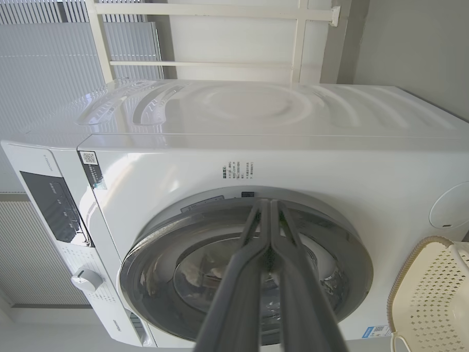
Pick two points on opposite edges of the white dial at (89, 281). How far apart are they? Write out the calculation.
Actual size ≈ 5.2 cm
Endpoints: (73, 274), (98, 286)
Apparent size = √((98 - 73)² + (286 - 274)²) = 28 px
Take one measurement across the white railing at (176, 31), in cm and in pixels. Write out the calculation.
Actual size ≈ 74.5 cm
Endpoints: (92, 31), (304, 31)
Apparent size = 304 - 92 = 212 px
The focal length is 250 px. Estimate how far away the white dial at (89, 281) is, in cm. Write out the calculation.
Distance from the camera = focal length · actual size / apparent size = 250 · 5.2 / 28 = 46.4 cm
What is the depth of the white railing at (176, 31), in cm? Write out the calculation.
Distance from the camera = focal length · actual size / apparent size = 250 · 74.5 / 212 = 87.9 cm
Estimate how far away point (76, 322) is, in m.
1.586
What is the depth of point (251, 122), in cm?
41.3
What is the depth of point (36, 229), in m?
1.339
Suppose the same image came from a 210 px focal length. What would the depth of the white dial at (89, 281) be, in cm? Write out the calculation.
Distance from the camera = focal length · actual size / apparent size = 210 · 5.2 / 28 = 39.0 cm
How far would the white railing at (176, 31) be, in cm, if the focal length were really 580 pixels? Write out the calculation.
Distance from the camera = focal length · actual size / apparent size = 580 · 74.5 / 212 = 203.8 cm
